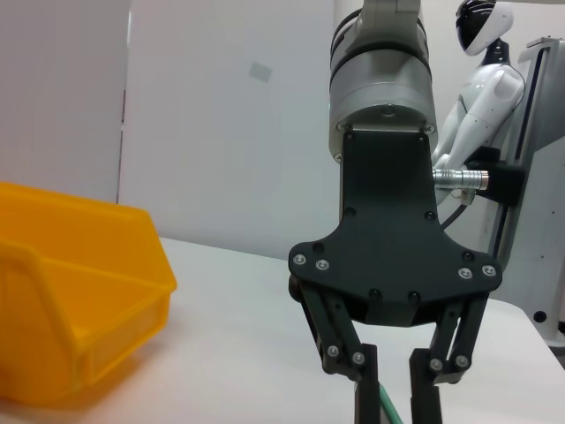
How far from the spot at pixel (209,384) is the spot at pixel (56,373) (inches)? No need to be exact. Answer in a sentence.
The spot at pixel (56,373) and the spot at pixel (209,384) are 5 inches apart.
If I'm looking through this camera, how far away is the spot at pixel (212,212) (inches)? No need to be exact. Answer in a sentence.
The spot at pixel (212,212) has a depth from the camera of 32 inches.
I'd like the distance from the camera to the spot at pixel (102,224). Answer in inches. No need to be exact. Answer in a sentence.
Seen from the camera, the spot at pixel (102,224) lies at a depth of 18 inches.
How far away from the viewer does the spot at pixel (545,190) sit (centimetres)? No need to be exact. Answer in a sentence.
In camera coordinates, the spot at pixel (545,190) has a depth of 186 centimetres.
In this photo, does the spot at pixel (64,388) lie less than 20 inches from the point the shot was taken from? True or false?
True
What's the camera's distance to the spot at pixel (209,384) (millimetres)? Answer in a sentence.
Relative to the camera, the spot at pixel (209,384) sits at a depth of 433 millimetres.
